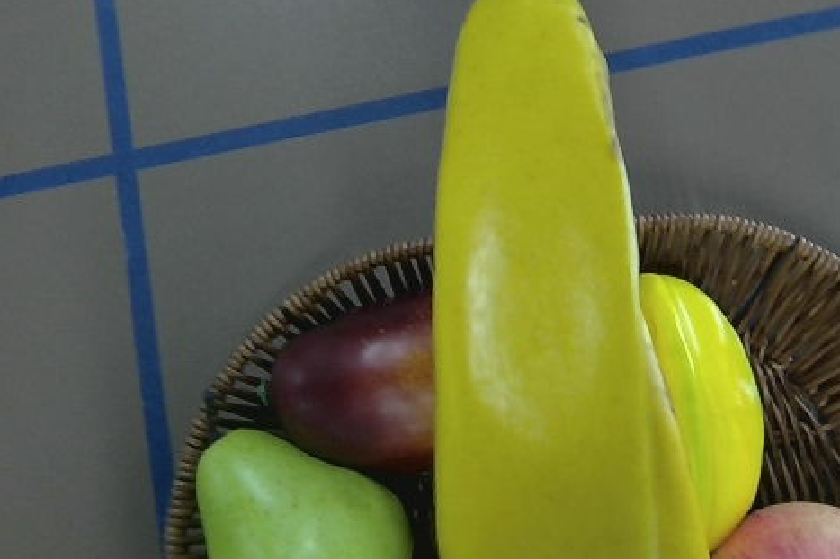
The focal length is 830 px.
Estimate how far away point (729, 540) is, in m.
0.291
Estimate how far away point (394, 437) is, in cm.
30.4
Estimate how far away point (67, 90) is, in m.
0.402
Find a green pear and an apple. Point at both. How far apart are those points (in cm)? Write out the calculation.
Green pear: at (303, 531), depth ≈ 28.9 cm
Apple: at (794, 554), depth ≈ 28.0 cm
Difference in the image plane ≈ 16.8 cm
Depth difference = 28.9 - 28.0 = 0.9 cm
Total distance = √(difference in the image plane² + depth difference²) = √(16.8² + 0.9²) = 16.8 cm
